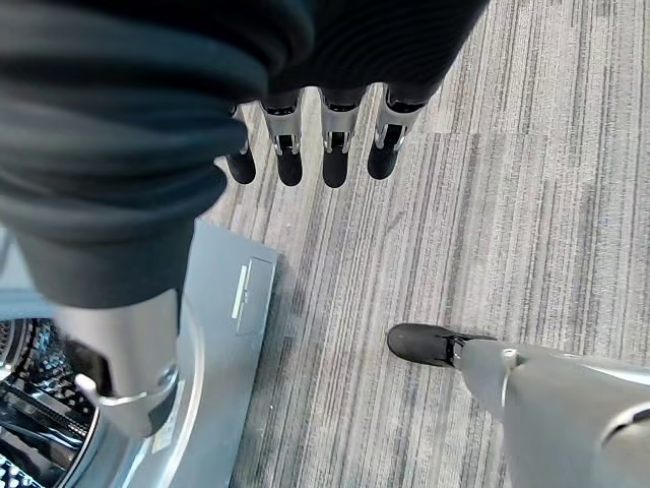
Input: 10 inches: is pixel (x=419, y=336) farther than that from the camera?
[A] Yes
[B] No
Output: A
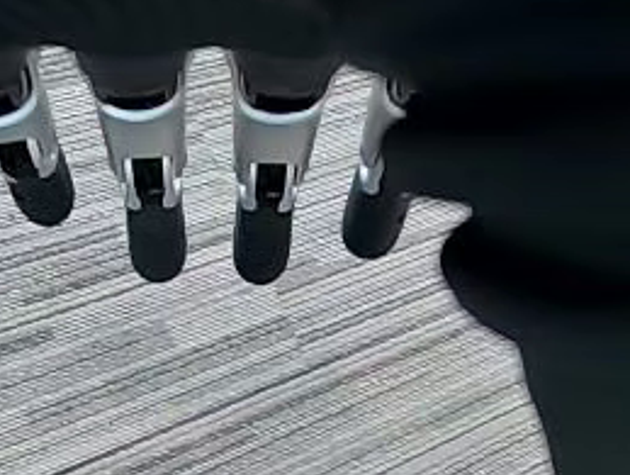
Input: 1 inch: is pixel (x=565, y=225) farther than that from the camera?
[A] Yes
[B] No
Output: A
